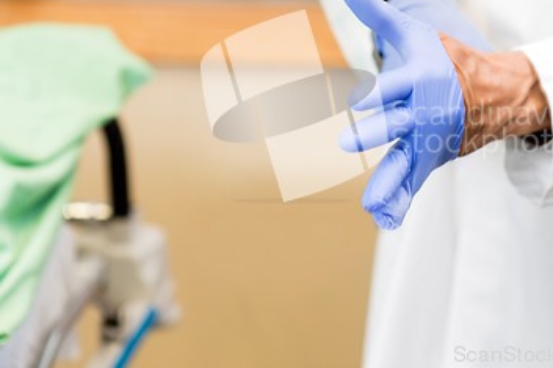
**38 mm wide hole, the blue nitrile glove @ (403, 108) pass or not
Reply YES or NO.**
NO

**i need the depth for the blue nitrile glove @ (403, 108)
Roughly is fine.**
About 1124 mm

